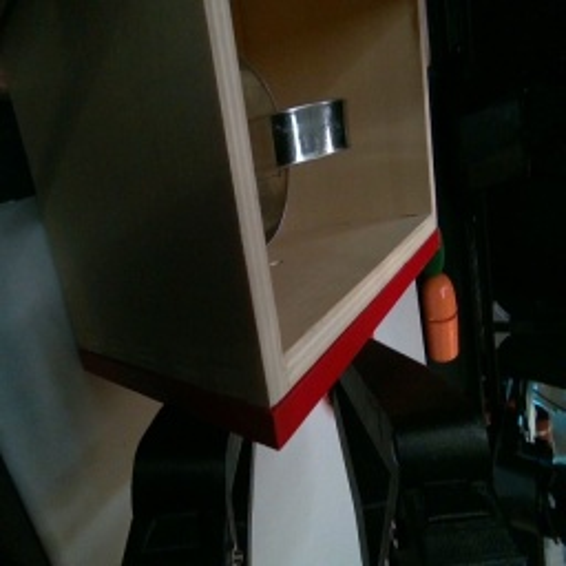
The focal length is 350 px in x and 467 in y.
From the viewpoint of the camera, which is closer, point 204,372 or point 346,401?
point 204,372

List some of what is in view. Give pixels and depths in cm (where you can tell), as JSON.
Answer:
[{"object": "orange toy carrot", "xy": [441, 317], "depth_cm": 32.5}, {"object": "open drawer", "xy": [365, 211]}, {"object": "cutter", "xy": [308, 131]}]

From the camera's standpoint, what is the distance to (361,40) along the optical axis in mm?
124

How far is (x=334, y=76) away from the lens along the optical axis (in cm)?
13.2

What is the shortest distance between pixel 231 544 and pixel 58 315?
0.241 ft

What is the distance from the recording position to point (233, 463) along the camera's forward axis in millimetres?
82

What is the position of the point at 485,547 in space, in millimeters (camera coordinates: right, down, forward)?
(37, 37, 63)

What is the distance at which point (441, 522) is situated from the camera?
0.218 feet

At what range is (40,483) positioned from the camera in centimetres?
10.1

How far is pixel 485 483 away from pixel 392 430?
2.1cm

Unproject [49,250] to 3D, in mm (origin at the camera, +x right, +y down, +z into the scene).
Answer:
(-71, -8, 103)

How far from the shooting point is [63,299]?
0.106 meters

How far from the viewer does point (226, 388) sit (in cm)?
7.2

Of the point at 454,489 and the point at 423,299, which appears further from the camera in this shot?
the point at 423,299

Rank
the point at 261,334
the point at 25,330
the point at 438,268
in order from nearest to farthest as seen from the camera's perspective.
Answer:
the point at 261,334 < the point at 25,330 < the point at 438,268

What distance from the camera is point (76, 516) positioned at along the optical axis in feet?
0.353
